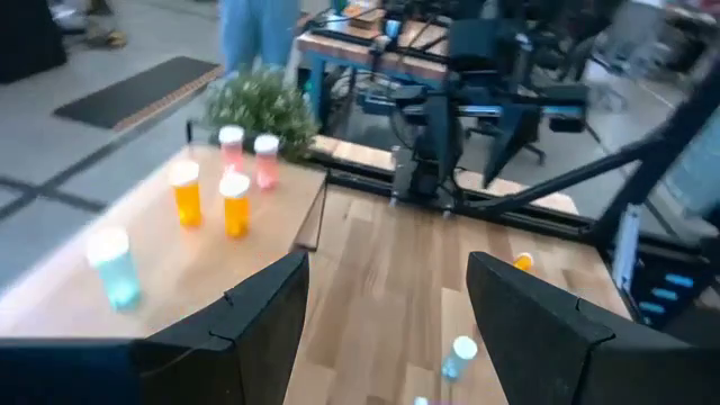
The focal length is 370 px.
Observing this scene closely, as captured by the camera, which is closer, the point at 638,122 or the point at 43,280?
the point at 43,280

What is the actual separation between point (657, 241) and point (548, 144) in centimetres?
266.0

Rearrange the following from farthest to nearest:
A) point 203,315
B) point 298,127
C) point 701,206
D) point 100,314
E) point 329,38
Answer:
point 701,206, point 329,38, point 298,127, point 100,314, point 203,315

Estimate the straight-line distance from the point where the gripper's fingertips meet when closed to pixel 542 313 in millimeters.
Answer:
46

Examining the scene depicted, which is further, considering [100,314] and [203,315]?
[100,314]

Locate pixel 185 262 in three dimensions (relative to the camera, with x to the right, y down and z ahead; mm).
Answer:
(-165, 53, 337)

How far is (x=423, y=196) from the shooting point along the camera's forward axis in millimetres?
719

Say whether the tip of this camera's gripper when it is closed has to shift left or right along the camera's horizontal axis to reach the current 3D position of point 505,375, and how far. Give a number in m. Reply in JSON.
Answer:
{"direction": "right", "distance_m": 0.024}

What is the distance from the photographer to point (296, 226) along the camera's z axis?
403mm

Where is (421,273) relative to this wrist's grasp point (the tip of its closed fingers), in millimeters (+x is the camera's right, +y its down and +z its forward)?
(84, 90, 473)

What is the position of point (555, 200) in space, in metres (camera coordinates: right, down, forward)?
(0.432, -0.010, 0.811)

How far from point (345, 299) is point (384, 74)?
128.8 centimetres

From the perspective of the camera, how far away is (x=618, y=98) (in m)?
4.326

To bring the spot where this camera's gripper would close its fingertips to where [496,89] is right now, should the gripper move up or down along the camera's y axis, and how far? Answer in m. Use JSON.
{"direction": "up", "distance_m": 0.135}

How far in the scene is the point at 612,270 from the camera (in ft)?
2.179

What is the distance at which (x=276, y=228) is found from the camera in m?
0.396

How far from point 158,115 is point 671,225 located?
3506 mm

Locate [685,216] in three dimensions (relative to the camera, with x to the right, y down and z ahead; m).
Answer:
(2.167, 0.075, 2.412)

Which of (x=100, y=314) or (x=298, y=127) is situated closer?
(x=100, y=314)

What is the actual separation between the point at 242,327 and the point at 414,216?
0.650 m

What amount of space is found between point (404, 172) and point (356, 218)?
165 millimetres

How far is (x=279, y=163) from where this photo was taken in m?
0.496

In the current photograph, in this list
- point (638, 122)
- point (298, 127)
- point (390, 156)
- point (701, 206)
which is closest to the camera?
point (298, 127)

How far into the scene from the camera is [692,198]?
236.1 centimetres

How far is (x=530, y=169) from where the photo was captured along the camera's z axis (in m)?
2.698

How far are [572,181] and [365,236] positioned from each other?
381 mm

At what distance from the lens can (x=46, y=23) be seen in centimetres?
256.2
